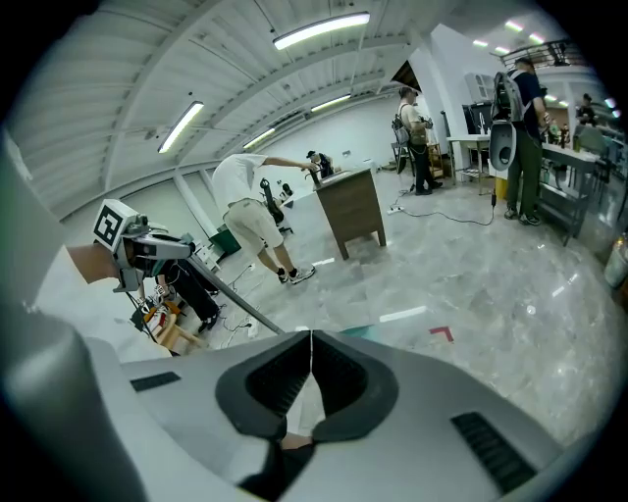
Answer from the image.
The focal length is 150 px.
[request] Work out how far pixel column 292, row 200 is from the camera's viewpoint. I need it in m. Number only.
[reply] 2.349
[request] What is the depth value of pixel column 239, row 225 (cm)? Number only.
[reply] 111.7
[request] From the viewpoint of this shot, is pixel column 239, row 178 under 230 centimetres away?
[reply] yes
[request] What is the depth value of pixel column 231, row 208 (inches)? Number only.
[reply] 40.2
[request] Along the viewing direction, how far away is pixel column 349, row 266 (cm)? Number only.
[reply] 137.8
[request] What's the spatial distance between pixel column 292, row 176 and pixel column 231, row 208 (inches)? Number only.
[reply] 164.9
